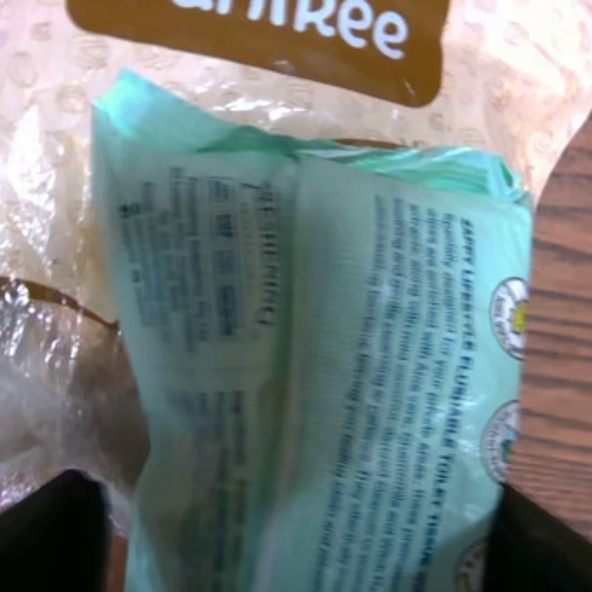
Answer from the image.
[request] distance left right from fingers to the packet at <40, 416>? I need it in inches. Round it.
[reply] 2 inches to the left or so.
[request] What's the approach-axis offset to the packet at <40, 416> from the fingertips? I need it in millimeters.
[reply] 23 millimeters.
